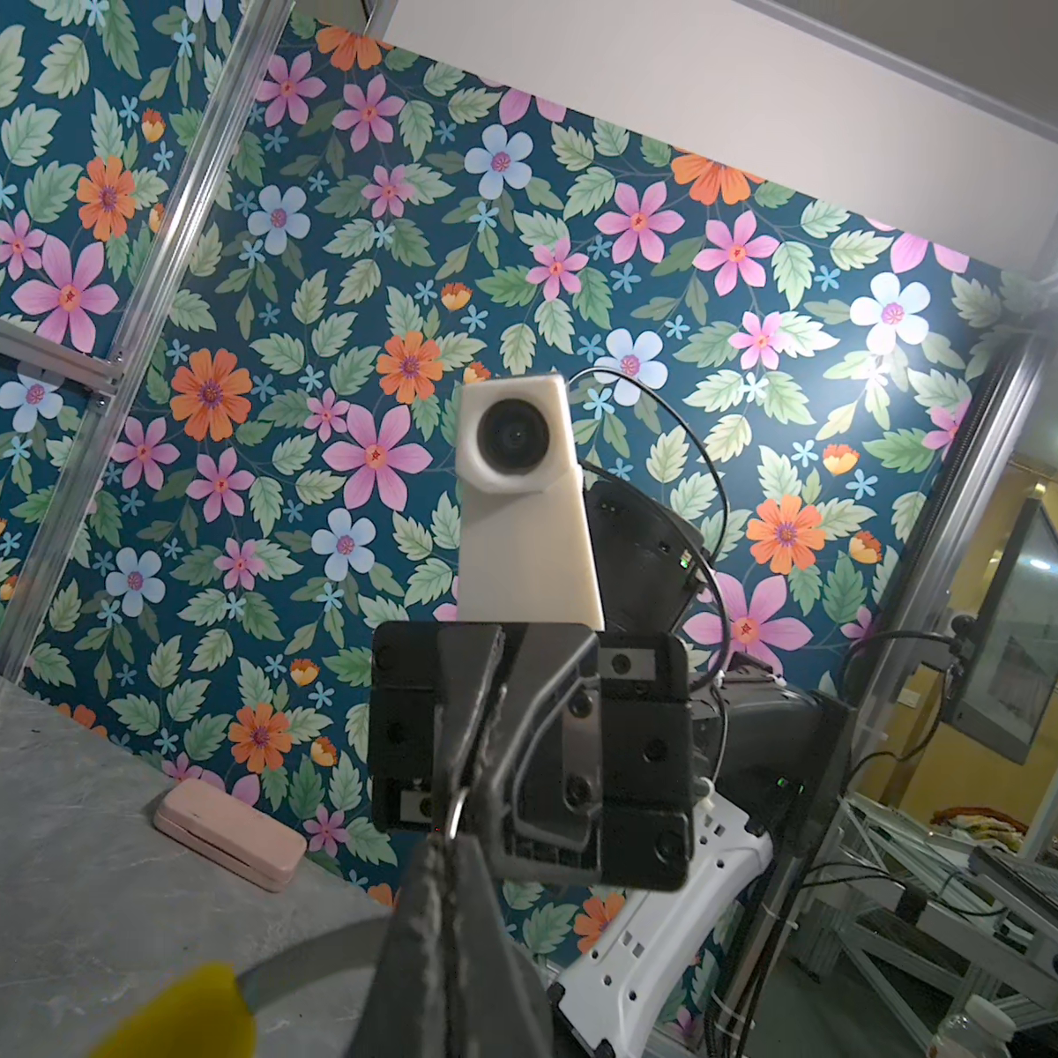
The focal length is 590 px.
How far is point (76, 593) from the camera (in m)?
0.836
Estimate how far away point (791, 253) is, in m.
0.709
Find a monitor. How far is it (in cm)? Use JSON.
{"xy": [1027, 622], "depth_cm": 59.8}
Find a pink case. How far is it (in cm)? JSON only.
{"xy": [204, 817], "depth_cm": 65.8}
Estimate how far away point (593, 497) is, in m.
0.272
